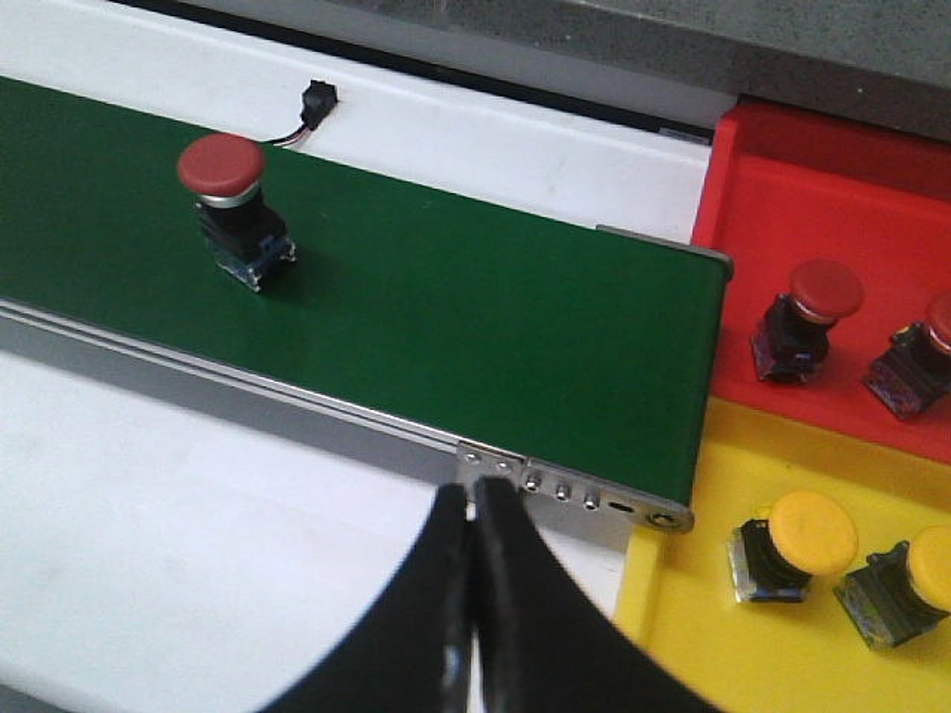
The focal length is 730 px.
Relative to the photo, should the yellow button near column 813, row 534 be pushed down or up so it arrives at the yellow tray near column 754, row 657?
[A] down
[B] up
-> [A]
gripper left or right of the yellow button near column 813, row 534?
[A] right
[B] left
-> [B]
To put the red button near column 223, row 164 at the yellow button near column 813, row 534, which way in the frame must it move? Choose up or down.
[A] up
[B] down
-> [B]
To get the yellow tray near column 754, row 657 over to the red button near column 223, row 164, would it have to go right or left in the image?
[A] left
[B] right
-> [A]
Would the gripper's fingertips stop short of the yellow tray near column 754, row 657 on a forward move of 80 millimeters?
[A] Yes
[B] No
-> [A]
